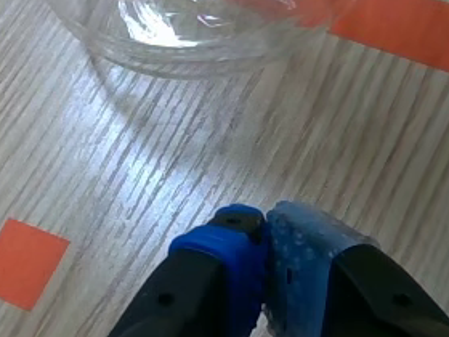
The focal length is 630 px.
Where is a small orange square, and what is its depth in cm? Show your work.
Pixel: (20, 265)
Edge pixels: (2, 298), (37, 228)
Size in pixels = √((37 − 2)² + (298 − 228)²) = 78 px
Actual size ≈ 1.9 cm
Depth = focal length × actual size ÷ size in pixels = 630 × 1.9 ÷ 78 = 15.3 cm
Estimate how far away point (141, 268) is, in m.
0.15
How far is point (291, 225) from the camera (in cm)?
11.3
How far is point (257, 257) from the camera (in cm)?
11.7
